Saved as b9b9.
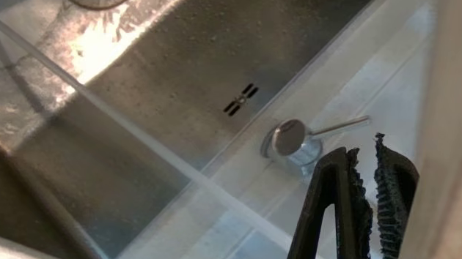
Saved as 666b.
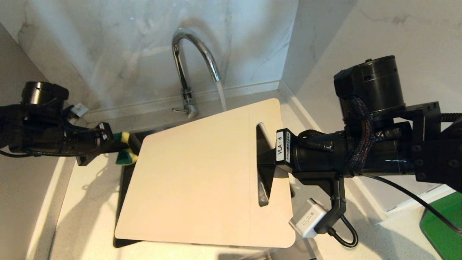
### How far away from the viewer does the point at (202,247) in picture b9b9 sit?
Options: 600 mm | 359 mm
600 mm

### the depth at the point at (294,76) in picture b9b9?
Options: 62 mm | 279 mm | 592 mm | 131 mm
592 mm

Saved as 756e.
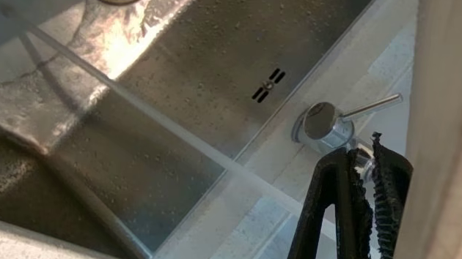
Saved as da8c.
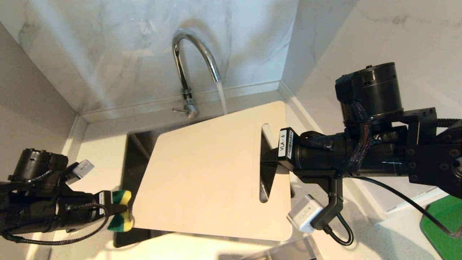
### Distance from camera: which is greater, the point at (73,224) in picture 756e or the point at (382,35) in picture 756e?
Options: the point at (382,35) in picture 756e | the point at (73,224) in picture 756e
the point at (382,35) in picture 756e

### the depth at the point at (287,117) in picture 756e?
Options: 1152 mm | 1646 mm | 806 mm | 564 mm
564 mm

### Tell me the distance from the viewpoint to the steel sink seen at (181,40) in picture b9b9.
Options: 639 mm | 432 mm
639 mm

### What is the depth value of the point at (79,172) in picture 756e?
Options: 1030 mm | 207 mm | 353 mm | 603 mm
603 mm

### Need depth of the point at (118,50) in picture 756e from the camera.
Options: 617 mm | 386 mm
617 mm

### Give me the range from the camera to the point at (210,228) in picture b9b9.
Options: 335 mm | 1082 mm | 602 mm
602 mm

